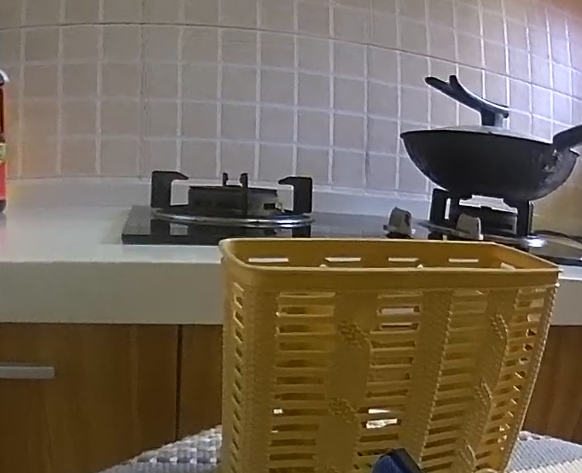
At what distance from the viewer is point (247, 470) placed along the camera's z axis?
0.237m

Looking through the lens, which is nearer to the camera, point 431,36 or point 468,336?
point 468,336

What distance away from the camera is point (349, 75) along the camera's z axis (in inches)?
40.79

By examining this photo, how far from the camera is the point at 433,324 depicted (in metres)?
0.241

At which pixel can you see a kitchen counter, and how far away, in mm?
[26, 261], 361 mm

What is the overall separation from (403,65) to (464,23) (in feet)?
0.691

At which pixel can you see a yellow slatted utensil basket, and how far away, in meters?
[383, 398], 0.242 meters

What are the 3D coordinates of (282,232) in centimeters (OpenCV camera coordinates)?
(-0.9, -0.4, 59.7)

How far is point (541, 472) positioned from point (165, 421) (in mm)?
312

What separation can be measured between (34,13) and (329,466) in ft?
3.136

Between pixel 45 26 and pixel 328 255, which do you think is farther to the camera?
pixel 45 26

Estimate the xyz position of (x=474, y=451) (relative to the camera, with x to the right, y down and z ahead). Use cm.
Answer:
(11.2, 11.6, 27.2)

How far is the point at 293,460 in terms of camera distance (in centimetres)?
24.1

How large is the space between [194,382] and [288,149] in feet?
2.184

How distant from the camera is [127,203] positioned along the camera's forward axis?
3.066 feet

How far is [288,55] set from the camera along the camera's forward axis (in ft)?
3.276

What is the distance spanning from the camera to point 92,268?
1.224 feet

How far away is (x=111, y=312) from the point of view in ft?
1.254

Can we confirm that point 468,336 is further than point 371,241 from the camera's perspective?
No
